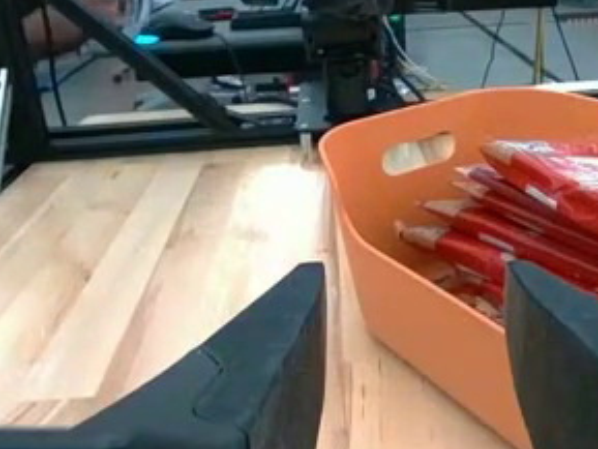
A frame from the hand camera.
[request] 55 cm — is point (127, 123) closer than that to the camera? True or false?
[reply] False.
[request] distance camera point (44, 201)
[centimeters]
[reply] Estimated at 67.1 cm.
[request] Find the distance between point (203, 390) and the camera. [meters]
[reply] About 0.066 m from the camera.
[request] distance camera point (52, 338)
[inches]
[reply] Around 17.7 in.
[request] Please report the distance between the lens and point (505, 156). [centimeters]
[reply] I'd estimate 35.0 cm.
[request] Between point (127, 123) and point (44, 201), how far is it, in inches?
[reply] The distance is about 7.6 in.
